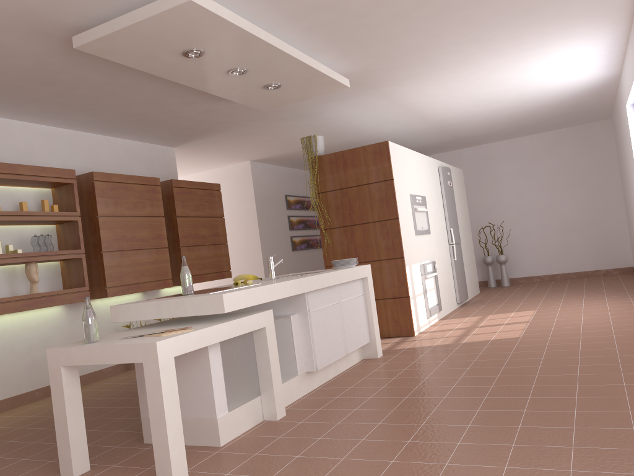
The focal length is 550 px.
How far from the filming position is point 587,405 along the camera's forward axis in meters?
2.80

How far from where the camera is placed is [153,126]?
577cm

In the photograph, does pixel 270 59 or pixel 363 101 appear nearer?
pixel 270 59

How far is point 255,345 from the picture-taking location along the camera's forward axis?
3.29 m

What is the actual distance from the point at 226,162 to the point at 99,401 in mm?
4552

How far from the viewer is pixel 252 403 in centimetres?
320

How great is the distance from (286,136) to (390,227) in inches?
86.6

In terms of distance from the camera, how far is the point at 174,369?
8.30 ft

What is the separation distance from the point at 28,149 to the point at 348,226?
3166 mm

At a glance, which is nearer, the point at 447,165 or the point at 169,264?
the point at 169,264

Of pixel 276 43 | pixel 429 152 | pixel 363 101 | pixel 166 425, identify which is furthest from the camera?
pixel 429 152

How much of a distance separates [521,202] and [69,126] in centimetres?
724

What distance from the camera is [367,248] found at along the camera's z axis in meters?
5.72

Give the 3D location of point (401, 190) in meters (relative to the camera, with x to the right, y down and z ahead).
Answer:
(0.89, -0.50, 5.78)

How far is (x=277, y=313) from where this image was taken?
3.89 metres

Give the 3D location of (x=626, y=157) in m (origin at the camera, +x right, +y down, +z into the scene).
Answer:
(4.01, -1.05, 7.12)

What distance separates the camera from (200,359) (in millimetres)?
2938

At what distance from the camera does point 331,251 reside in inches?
233

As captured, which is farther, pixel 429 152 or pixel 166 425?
pixel 429 152

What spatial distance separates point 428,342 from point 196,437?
8.92 feet

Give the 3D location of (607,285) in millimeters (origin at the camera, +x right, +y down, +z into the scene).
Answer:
(4017, 656, 7604)

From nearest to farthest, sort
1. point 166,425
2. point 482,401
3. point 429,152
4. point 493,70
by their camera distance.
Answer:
1. point 166,425
2. point 482,401
3. point 493,70
4. point 429,152

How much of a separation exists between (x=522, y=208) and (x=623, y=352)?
6.04 meters
